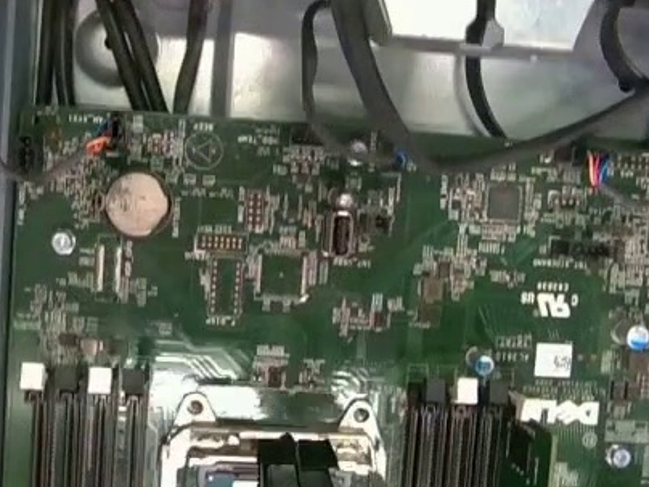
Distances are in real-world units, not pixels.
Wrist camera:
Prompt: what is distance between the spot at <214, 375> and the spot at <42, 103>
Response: 4.3 in

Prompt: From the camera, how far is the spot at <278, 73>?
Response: 8.8 in

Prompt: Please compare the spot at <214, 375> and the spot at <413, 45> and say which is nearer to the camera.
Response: the spot at <413, 45>

